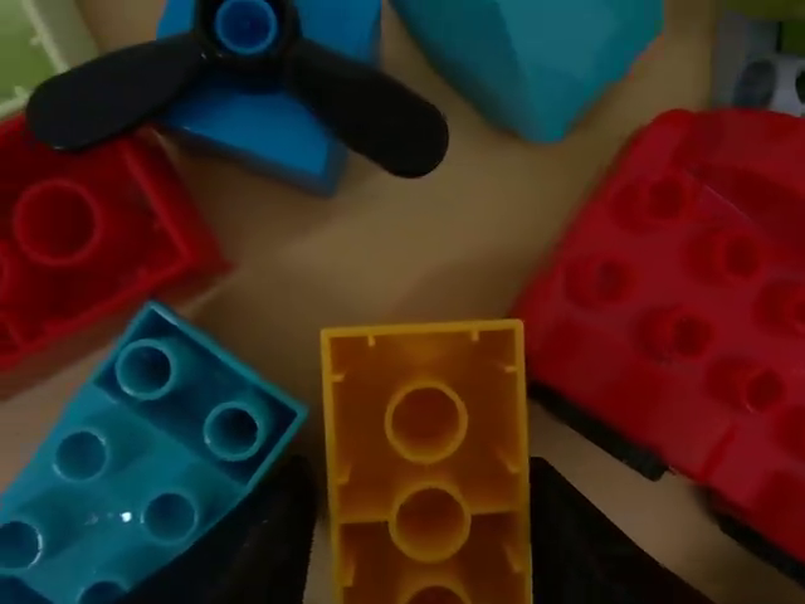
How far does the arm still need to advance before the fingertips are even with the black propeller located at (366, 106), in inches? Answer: 0.4
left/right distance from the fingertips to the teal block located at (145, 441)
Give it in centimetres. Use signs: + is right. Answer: -4.3
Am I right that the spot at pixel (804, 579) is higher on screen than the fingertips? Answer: no
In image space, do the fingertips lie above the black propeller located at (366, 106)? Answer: no
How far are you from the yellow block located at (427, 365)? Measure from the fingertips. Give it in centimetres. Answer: 2.8
